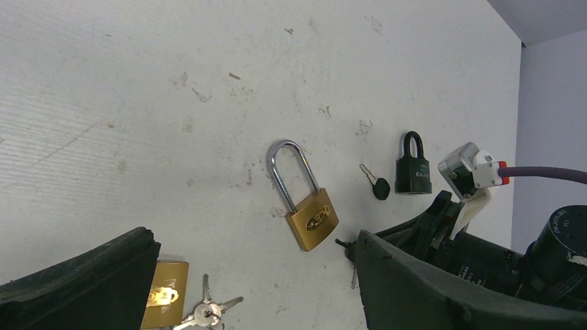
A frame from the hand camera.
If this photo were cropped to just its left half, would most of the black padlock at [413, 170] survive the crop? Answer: no
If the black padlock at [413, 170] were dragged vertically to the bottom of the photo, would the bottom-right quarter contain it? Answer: yes
